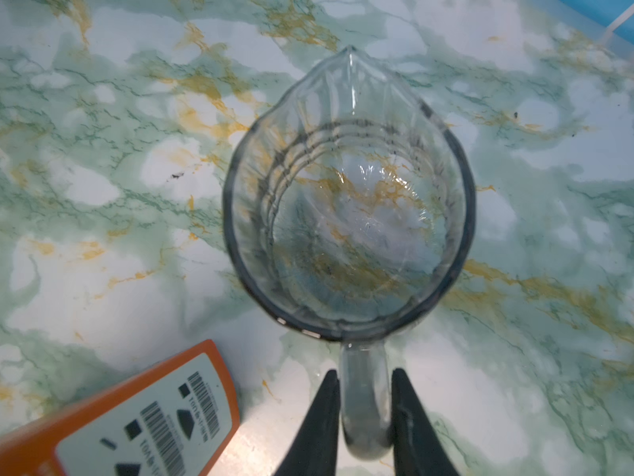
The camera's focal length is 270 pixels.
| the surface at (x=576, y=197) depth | 0.146 metres |
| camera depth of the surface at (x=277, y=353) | 0.172 metres |
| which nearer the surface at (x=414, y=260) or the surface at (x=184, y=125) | The surface at (x=414, y=260) |
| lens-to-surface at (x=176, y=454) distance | 0.121 metres |
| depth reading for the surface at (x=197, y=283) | 0.189 metres |
